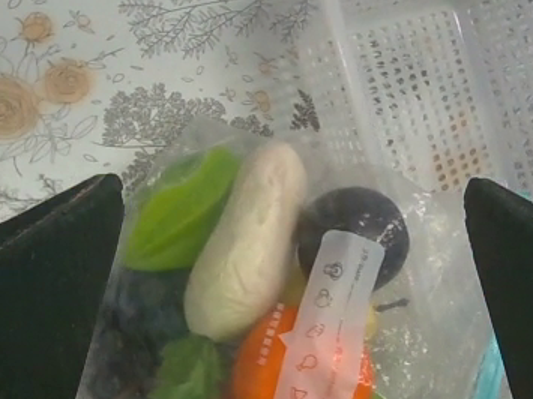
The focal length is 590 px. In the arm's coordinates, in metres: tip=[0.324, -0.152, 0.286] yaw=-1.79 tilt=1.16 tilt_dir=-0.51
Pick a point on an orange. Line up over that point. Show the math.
Orange: at (254, 380)
Spot straight below the gripper: (67, 215)
Offset right in the picture: about 0.072 m
Offset up in the picture: about -0.083 m
Picture right, in the arm's axes = (cos(yaw), sin(yaw)) = (cos(-1.79), sin(-1.79)) = (-0.217, -0.976)
Picture up, in the arm's axes = (-sin(yaw), cos(yaw)) = (0.976, -0.217)
Move = offset right * picture right + offset up * picture up = 0.072 * (-0.217, -0.976) + (-0.083) * (0.976, -0.217) = (-0.097, -0.052) m
Goal = tip + move = (0.324, -0.152) + (-0.097, -0.052) = (0.227, -0.204) m
Distance to move = sqrt((-0.097)^2 + (-0.052)^2) = 0.110 m
Lined up already (within 0.02 m)? 0.110 >= 0.02, so no
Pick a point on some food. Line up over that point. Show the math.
Food: at (237, 279)
Spot straight below the gripper: (67, 215)
Offset right in the picture: about 0.071 m
Offset up in the picture: about -0.035 m
Picture right, in the arm's axes = (cos(yaw), sin(yaw)) = (cos(-1.79), sin(-1.79)) = (-0.217, -0.976)
Picture up, in the arm's axes = (-sin(yaw), cos(yaw)) = (0.976, -0.217)
Move = offset right * picture right + offset up * picture up = 0.071 * (-0.217, -0.976) + (-0.035) * (0.976, -0.217) = (-0.050, -0.062) m
Goal = tip + move = (0.324, -0.152) + (-0.050, -0.062) = (0.274, -0.214) m
Distance to move = sqrt((-0.050)^2 + (-0.062)^2) = 0.080 m
Lined up already (within 0.02 m)? 0.080 >= 0.02, so no
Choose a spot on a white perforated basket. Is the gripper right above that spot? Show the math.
White perforated basket: at (448, 62)
Spot straight below the gripper: (67, 215)
Offset right in the picture: about 0.328 m
Offset up in the picture: about 0.149 m
Picture right, in the arm's axes = (cos(yaw), sin(yaw)) = (cos(-1.79), sin(-1.79)) = (-0.217, -0.976)
Picture up, in the arm's axes = (-sin(yaw), cos(yaw)) = (0.976, -0.217)
Move = offset right * picture right + offset up * picture up = 0.328 * (-0.217, -0.976) + 0.149 * (0.976, -0.217) = (0.074, -0.352) m
Goal = tip + move = (0.324, -0.152) + (0.074, -0.352) = (0.398, -0.504) m
Distance to move = sqrt(0.074^2 + (-0.352)^2) = 0.360 m
Lined up (within 0.02 m)? 0.360 >= 0.02, so no
